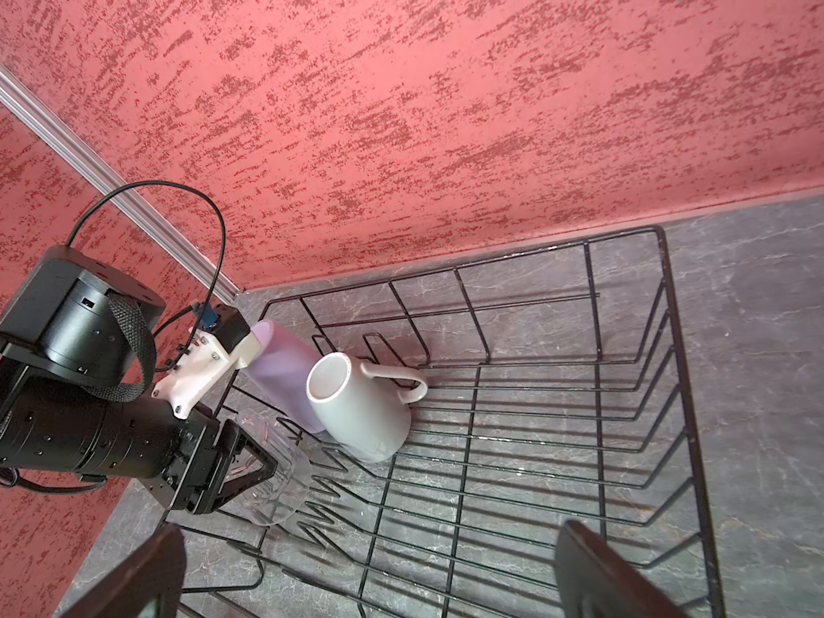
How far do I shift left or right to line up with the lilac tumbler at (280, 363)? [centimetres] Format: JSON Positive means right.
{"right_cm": -9.4}
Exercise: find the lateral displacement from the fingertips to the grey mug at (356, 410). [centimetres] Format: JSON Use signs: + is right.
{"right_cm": -1.0}
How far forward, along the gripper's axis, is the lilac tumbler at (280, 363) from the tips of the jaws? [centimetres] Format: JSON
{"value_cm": 29.3}
